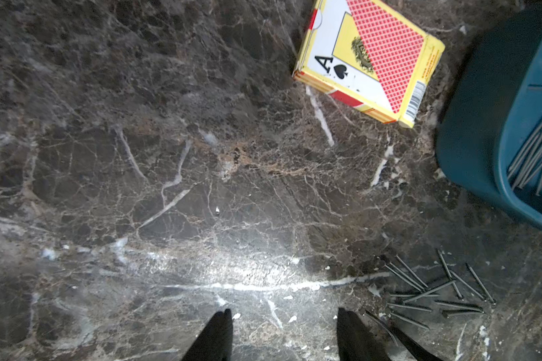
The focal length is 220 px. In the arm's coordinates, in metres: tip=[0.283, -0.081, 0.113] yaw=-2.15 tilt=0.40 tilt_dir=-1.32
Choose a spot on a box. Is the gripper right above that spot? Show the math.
Box: at (368, 57)
Going straight down, the gripper lands at: (253, 237)
Gap right in the picture ≈ 0.085 m
Gap up in the picture ≈ 0.130 m
Picture right, in the arm's axes = (cos(yaw), sin(yaw)) = (cos(-2.15), sin(-2.15)) = (-0.547, -0.837)
Picture up, in the arm's axes = (-sin(yaw), cos(yaw)) = (0.837, -0.547)
Move = gap right · picture right + gap up · picture up = 0.085 · (-0.547, -0.837) + 0.130 · (0.837, -0.547) = (0.062, -0.142) m
Target = tip + move = (0.283, -0.081) + (0.062, -0.142) = (0.345, -0.223) m
Length of the move = √(0.062² + (-0.142)²) = 0.155 m
Lined up (within 0.02 m)? 0.155 ≥ 0.02, so no
